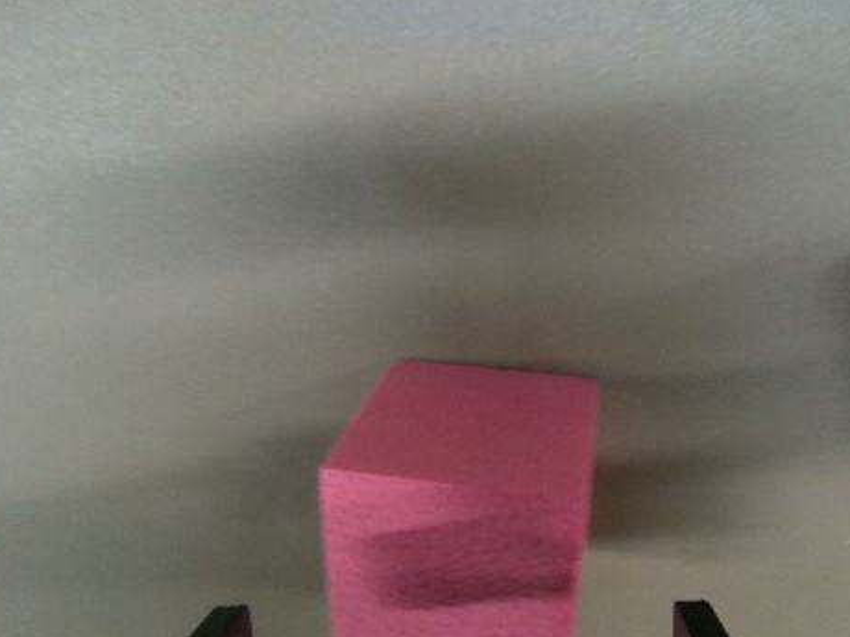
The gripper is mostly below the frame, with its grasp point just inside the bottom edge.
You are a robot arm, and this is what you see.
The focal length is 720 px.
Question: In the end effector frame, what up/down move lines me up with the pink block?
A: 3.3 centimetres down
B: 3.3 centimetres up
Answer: B

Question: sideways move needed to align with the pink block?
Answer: 0.1 centimetres left

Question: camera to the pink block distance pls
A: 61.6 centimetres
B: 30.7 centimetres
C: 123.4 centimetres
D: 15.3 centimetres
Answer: D

